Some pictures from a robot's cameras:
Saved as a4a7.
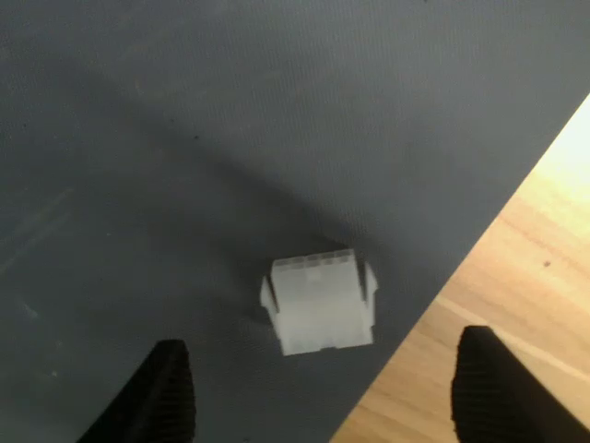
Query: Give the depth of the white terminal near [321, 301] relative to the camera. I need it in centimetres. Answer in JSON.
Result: {"estimate_cm": 15.1}
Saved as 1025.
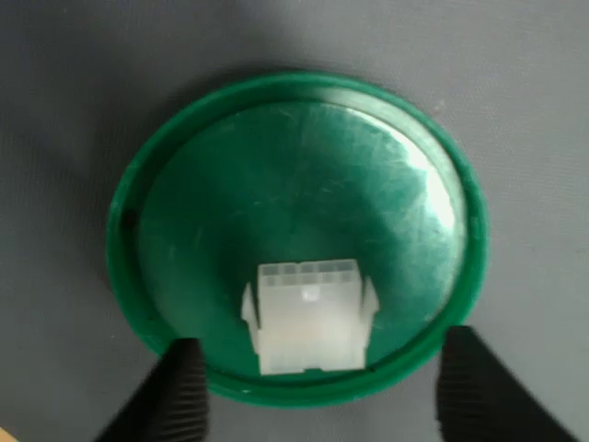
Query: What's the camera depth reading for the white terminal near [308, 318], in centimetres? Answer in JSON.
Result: {"estimate_cm": 12.6}
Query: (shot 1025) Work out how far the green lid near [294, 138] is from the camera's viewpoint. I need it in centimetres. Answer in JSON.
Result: {"estimate_cm": 12.2}
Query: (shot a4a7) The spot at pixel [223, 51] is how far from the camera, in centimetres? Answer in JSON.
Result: {"estimate_cm": 14.0}
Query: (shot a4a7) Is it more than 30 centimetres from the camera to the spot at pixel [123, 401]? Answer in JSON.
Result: {"estimate": false}
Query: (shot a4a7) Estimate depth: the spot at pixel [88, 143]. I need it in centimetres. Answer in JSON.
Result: {"estimate_cm": 14.8}
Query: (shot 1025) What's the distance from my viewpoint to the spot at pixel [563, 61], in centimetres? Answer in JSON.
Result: {"estimate_cm": 11.9}
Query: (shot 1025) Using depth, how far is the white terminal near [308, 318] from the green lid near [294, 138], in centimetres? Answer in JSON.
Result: {"estimate_cm": 4.0}
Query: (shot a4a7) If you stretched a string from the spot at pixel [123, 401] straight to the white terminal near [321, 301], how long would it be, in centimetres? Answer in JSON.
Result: {"estimate_cm": 5.5}
